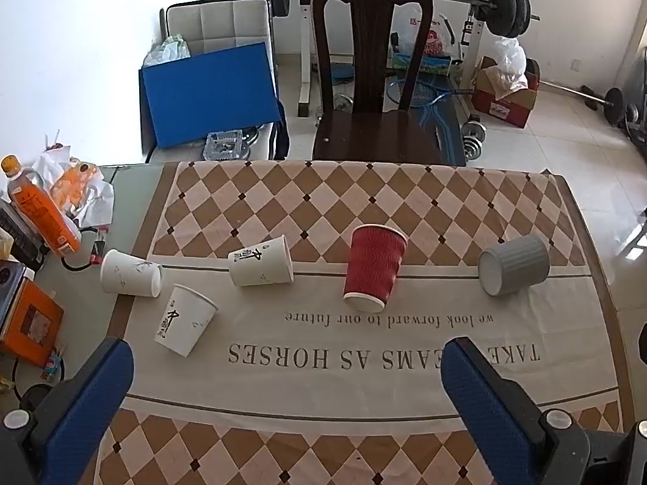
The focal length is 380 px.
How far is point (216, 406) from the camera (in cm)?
47.2
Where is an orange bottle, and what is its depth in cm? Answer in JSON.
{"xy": [25, 189], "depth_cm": 49.6}
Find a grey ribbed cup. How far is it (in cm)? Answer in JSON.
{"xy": [511, 266], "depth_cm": 48.8}
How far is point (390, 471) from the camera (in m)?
0.401
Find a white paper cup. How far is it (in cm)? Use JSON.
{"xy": [188, 313], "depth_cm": 49.7}
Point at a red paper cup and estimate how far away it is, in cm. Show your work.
Pixel: (378, 247)
Edges: (366, 312), (382, 225)
Size in the image = sqrt((382 - 366)^2 + (312 - 225)^2) = 88 px
Actual size ≈ 12.7 cm
Depth = focal length * actual size / size in the image = 380 * 12.7 / 88 = 54.8 cm
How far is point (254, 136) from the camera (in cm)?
125.3
